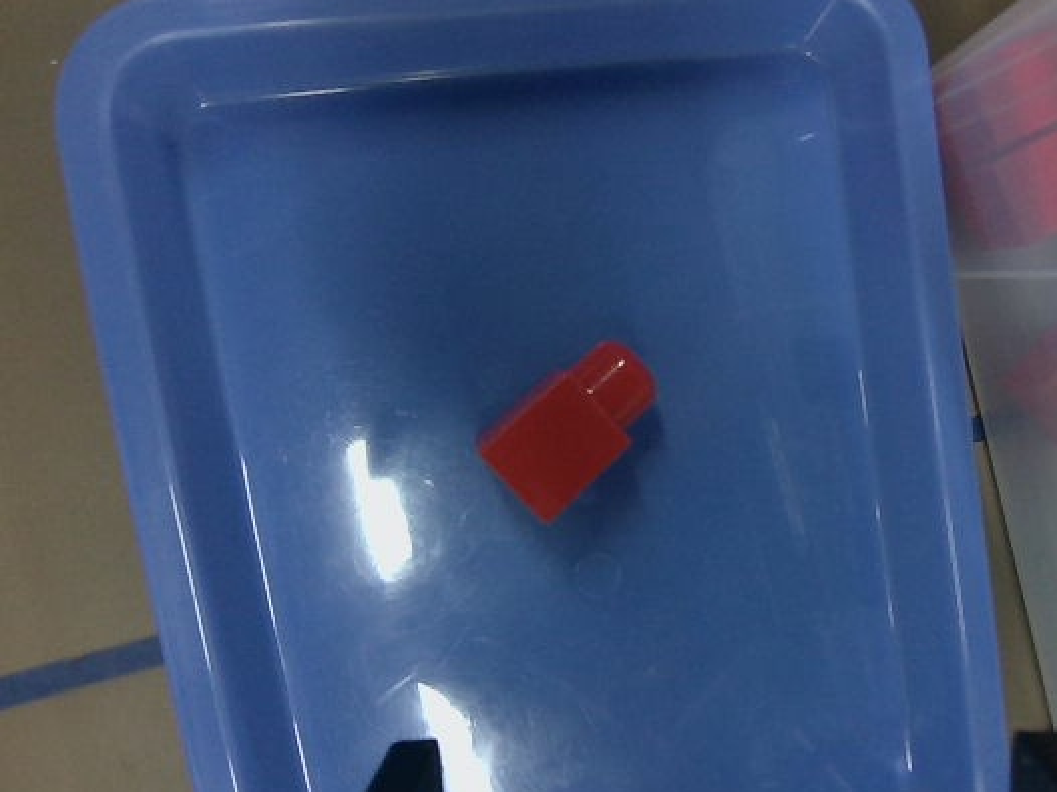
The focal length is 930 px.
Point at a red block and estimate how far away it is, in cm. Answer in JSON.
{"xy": [571, 433], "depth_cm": 28.1}
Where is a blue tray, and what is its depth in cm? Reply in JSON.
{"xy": [179, 539], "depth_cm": 25.6}
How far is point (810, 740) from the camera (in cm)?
33.2
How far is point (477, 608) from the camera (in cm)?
30.5
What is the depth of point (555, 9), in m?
0.271
